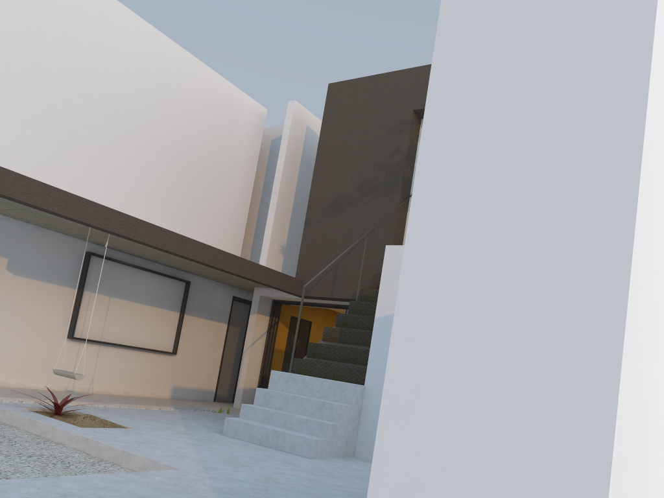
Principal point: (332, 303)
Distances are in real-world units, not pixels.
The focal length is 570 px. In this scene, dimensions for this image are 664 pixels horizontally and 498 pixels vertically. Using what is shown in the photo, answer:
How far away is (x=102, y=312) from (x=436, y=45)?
8150 millimetres

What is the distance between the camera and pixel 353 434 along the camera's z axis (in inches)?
229

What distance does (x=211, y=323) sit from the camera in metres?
10.5

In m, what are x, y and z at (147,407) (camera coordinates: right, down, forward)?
(-2.62, 1.48, 8.12)

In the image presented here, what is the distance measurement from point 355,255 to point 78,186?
4.17 meters

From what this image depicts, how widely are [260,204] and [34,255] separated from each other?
5.05 metres

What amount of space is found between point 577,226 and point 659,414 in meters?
0.96

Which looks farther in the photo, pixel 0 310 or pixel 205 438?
pixel 0 310

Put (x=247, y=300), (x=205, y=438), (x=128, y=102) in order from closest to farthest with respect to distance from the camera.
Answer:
1. (x=205, y=438)
2. (x=128, y=102)
3. (x=247, y=300)

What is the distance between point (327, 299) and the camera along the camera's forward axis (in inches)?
369

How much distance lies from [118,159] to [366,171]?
3822mm

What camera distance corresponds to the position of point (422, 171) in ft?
4.50

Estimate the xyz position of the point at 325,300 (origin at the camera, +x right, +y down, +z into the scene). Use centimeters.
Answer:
(-10, -4, 951)

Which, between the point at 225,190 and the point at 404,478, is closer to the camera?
the point at 404,478

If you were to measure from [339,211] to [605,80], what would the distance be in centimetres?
819

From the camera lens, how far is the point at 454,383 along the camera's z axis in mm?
1226

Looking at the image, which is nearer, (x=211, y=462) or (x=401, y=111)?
(x=211, y=462)

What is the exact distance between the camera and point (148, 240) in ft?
22.7

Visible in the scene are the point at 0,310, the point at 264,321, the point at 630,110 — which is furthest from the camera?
the point at 264,321

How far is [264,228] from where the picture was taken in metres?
11.7

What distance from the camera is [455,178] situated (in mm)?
1319

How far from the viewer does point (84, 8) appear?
26.6ft

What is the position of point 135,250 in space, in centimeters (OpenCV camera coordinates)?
(-290, -78, 847)
